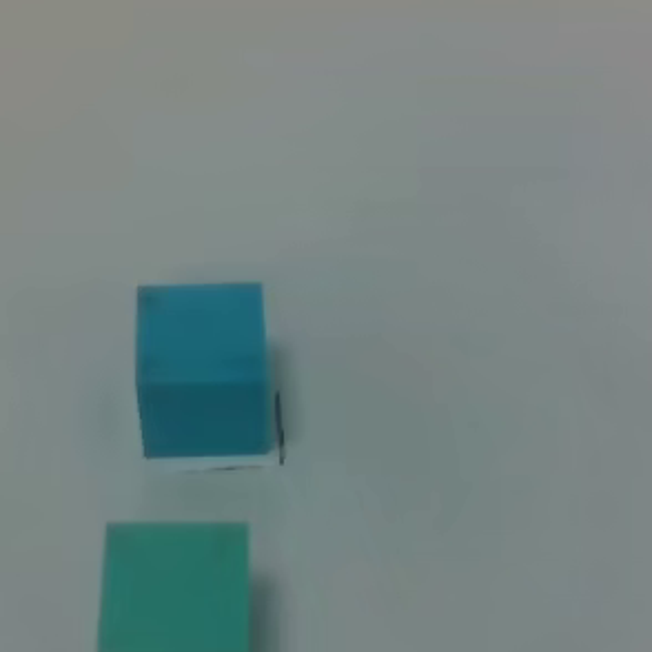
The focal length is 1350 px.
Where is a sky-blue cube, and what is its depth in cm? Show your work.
Position in the image: (202, 367)
Endpoints: (204, 286), (208, 461)
Size in the image = √((208 - 204)² + (461 - 286)²) = 175 px
Physical size ≈ 5.6 cm
Depth = focal length × physical size / size in the image = 1350 × 5.6 / 175 = 43.2 cm
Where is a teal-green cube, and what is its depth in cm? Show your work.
Position in the image: (176, 617)
Endpoints: (100, 618), (251, 618)
Size in the image = 251 - 100 = 151 px
Physical size ≈ 4.0 cm
Depth = focal length × physical size / size in the image = 1350 × 4.0 / 151 = 35.8 cm
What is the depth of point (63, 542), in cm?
41.9
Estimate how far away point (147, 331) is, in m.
0.42
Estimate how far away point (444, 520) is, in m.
0.43
